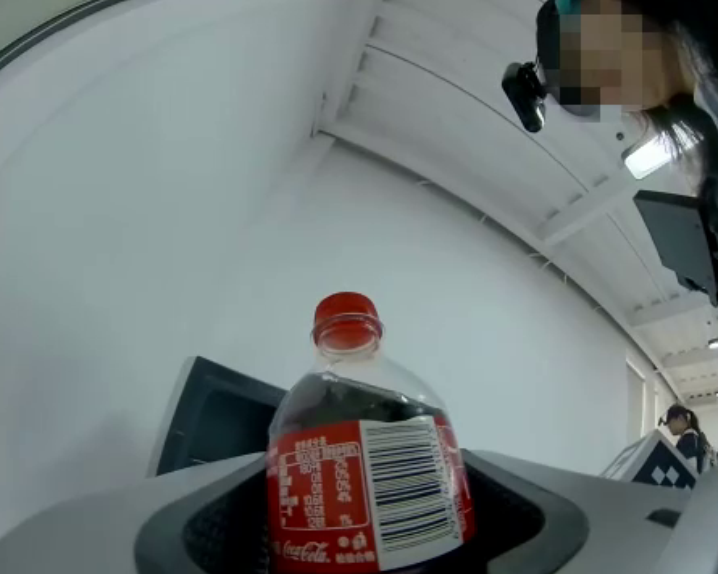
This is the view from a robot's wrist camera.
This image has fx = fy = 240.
The camera's distance to the surface at (286, 260) is greater than its distance to the cola bottle seen at (363, 482) by 1.15 m.
The depth gap between the surface at (476, 384) and the farther surface at (507, 171) is 0.34 m.
The distance from the camera to the surface at (260, 307) is 1.07 m.
distance from the cola bottle seen at (363, 482) to the surface at (476, 384) is roughly 1.47 m
